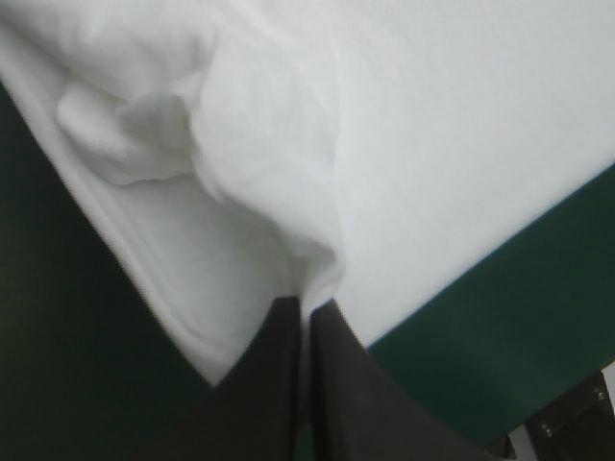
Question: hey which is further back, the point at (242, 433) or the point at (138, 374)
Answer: The point at (138, 374)

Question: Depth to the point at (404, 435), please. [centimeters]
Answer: Approx. 6.4 centimeters

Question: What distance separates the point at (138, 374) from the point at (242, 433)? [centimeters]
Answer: Approx. 13.9 centimeters

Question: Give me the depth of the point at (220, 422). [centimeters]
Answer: Approx. 6.7 centimeters

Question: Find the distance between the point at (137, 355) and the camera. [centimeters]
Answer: Approx. 18.4 centimeters

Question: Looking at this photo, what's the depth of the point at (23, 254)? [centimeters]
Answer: Approx. 16.6 centimeters

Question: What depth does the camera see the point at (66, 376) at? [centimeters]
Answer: Approx. 17.9 centimeters

